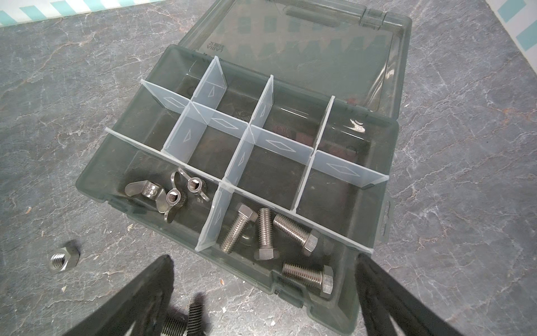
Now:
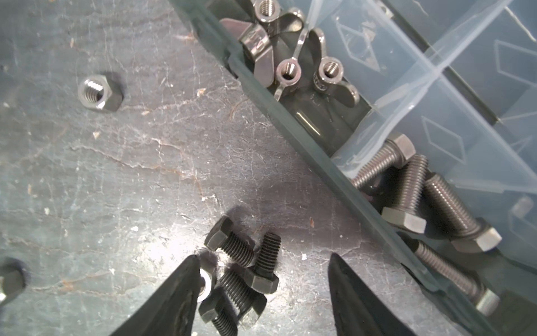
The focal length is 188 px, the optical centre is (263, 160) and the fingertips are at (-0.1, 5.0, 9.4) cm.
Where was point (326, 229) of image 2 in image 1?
[232, 281]
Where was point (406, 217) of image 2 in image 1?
[260, 253]
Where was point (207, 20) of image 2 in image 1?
[111, 200]
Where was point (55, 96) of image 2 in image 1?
[33, 274]
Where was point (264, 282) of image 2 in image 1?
out of view
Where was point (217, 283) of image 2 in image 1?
out of view
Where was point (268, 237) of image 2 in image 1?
[192, 307]
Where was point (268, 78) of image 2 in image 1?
[164, 206]
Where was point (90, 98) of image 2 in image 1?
[56, 265]
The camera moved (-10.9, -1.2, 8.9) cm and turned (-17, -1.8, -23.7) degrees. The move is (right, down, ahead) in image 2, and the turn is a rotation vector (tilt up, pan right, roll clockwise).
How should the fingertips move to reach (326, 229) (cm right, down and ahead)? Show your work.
Match in image 1: (232, 281)
Lens distortion: small
Without the rotation = (232, 281) rotated by (17, 1.8, 23.7) degrees = (211, 196)
Parallax in x = 211 − 326 = -115 px
Pixels from centre = 211 − 263 = -52 px
Depth = (focal length × move right − pixels from centre × move ahead) ÷ parallax = (188 × (-10.9) − (-52) × 8.9) ÷ (-115) = (-2049.2 − (-462.8)) ÷ (-115) = -1586.4 ÷ (-115) = 13.8 cm
Right of the camera ≈ 4.6 cm
Down from the camera ≈ 4.7 cm
Offset = (right, down, depth) − fingertips = (4.6, 4.7, 13.8) − (-0.1, 5.0, 9.4) = (4.7, -0.3, 4.4) cm
Between the fingers? no
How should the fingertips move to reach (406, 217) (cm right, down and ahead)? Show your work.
Match in image 1: (260, 253)
Lens distortion: small
Without the rotation = (260, 253) rotated by (17, 1.8, 23.7) degrees = (243, 185)
Parallax in x = 243 − 406 = -163 px
Pixels from centre = 243 − 263 = -20 px
Depth = (focal length × move right − pixels from centre × move ahead) ÷ parallax = (188 × (-10.9) − (-20) × 8.9) ÷ (-163) = (-2049.2 − (-178)) ÷ (-163) = -1871.2 ÷ (-163) = 11.5 cm
Right of the camera ≈ 8.8 cm
Down from the camera ≈ 3.3 cm
Offset = (right, down, depth) − fingertips = (8.8, 3.3, 11.5) − (-0.1, 5.0, 9.4) = (8.9, -1.7, 2.1) cm
Between the fingers? no
